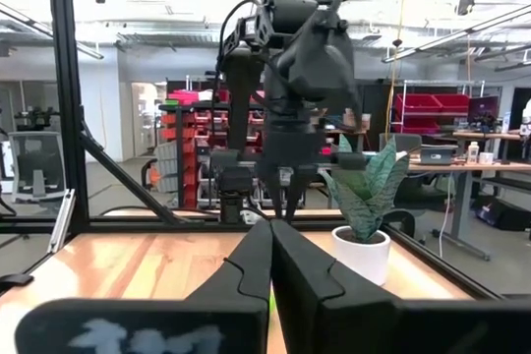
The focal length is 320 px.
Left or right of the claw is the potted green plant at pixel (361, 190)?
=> right
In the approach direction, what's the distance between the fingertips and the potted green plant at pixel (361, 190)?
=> About 13.7 inches, forward only.
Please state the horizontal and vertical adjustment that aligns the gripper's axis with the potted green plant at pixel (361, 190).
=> Move the gripper 7.0 inches to the right and 5.2 inches down.
